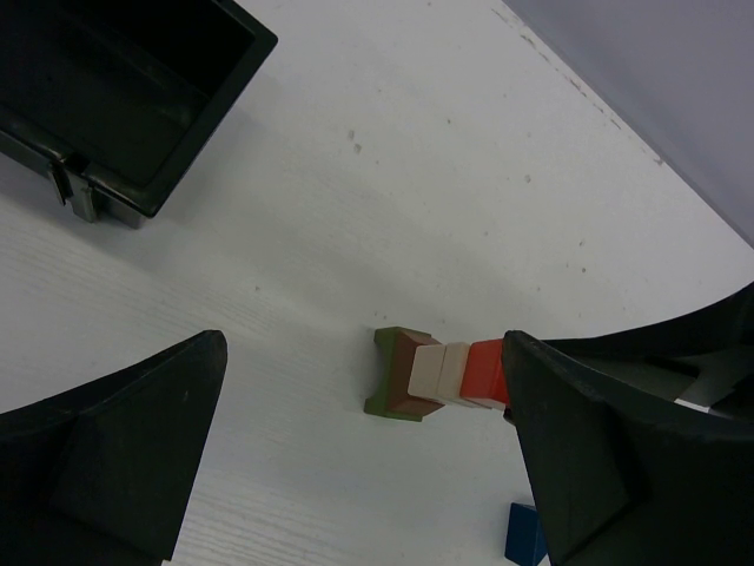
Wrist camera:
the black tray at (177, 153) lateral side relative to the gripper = left
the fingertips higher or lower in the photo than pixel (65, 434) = higher
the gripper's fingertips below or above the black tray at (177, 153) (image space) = below
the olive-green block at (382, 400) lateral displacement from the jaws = right: 7 mm
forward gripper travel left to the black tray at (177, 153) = 103 mm
